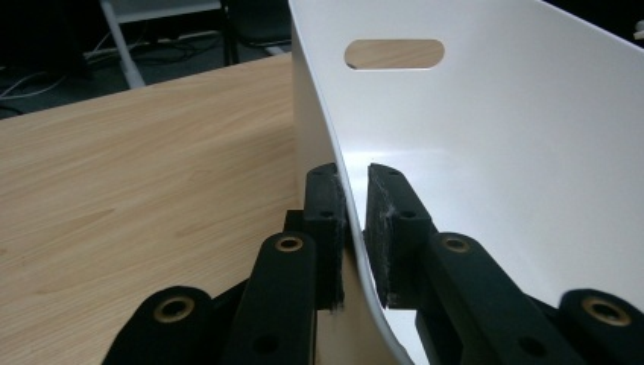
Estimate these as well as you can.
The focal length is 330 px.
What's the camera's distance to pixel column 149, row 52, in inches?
71.0in.
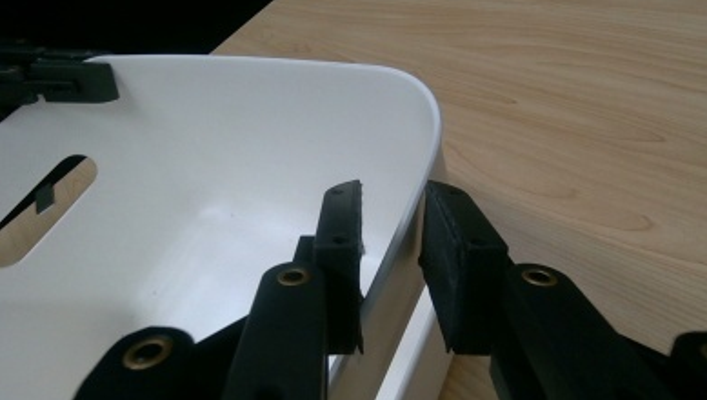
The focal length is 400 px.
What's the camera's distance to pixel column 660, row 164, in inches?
9.4in.
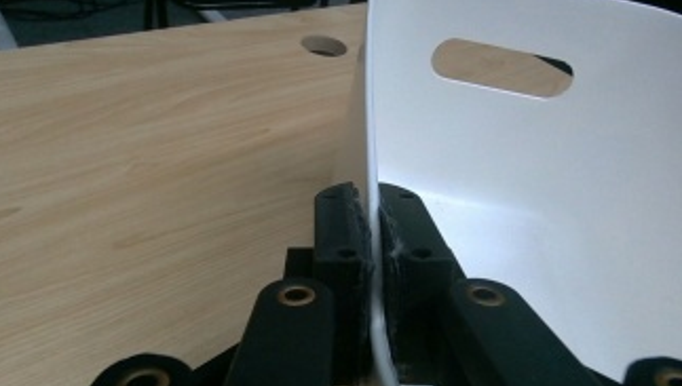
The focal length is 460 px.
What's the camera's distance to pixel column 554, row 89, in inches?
20.1in.
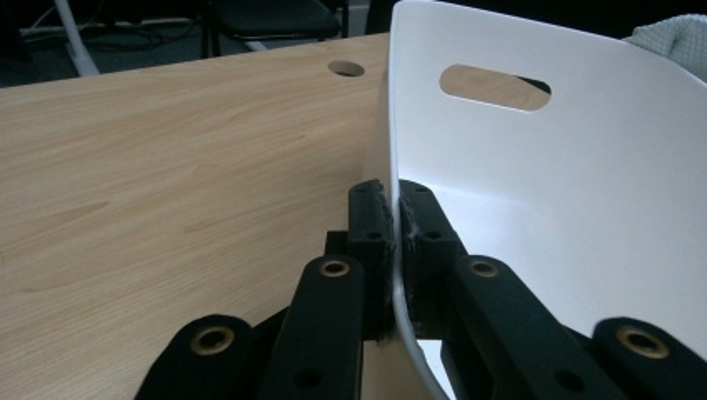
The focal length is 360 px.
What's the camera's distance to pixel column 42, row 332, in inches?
7.6in.
